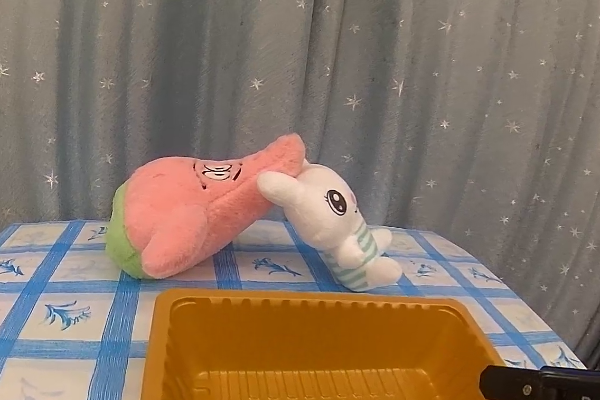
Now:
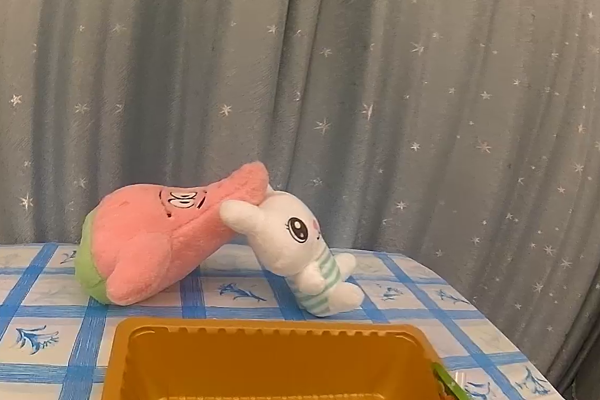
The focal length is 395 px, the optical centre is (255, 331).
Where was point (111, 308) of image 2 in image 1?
[144, 282]
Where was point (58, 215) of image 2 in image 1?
[85, 192]
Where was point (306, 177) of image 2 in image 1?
[337, 153]
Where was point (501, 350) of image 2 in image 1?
[535, 329]
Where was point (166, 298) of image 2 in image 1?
[200, 272]
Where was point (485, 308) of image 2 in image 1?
[514, 289]
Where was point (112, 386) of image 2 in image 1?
[155, 359]
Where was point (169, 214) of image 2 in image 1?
[205, 186]
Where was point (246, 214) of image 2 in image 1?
[286, 186]
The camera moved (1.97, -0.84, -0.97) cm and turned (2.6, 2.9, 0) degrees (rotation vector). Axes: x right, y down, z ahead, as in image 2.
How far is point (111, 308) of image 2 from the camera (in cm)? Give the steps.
Match in image 1: (144, 282)
Lens distortion: too large to triangulate
Estimated depth ≈ 44.1 cm
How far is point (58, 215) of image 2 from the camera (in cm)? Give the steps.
Match in image 1: (85, 192)
Lens distortion: too large to triangulate
Estimated depth ≈ 59.7 cm
